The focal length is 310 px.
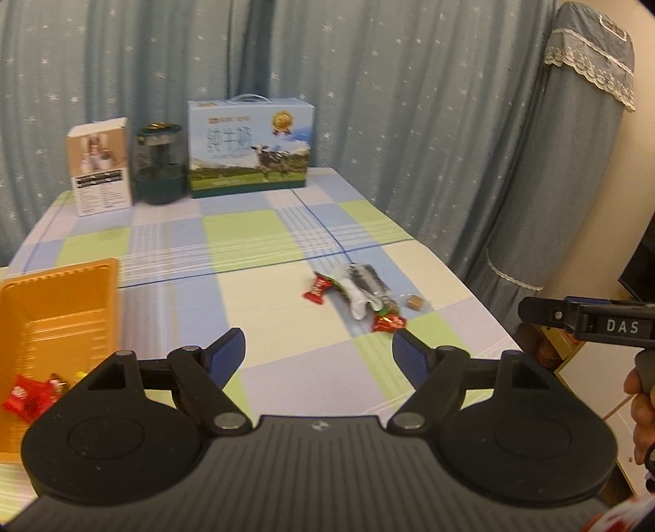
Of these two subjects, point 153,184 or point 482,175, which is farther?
point 482,175

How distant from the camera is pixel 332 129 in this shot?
879 millimetres

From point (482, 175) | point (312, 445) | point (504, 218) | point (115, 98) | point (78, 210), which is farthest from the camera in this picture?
point (504, 218)

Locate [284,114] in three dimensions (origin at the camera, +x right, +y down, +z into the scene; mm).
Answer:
(-78, -315, 613)

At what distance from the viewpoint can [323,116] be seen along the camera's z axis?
84.3 centimetres

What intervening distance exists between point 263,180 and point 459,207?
0.916 meters

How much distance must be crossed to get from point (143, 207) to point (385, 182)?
2.819 feet

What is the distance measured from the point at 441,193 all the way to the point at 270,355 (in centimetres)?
111.3

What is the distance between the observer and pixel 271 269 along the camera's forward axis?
1.567 ft

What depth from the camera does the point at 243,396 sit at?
0.979ft

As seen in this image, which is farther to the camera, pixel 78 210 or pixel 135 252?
pixel 78 210

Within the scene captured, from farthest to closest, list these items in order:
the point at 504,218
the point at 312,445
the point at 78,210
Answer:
the point at 504,218
the point at 78,210
the point at 312,445

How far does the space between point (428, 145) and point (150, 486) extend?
4.193 feet

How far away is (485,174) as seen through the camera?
1.253 m

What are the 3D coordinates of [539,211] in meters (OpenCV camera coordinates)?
(0.924, -0.201, 1.038)

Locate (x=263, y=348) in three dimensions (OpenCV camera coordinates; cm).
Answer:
(-6.8, 10.8, 35.6)

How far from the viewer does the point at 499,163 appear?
119.9cm

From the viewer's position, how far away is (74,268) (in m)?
0.314

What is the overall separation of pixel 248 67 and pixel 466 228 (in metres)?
1.253

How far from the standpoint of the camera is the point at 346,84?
810mm

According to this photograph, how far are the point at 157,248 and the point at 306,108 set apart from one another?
429 mm

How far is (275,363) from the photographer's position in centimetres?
34.1

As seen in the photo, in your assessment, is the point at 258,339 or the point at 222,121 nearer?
the point at 258,339
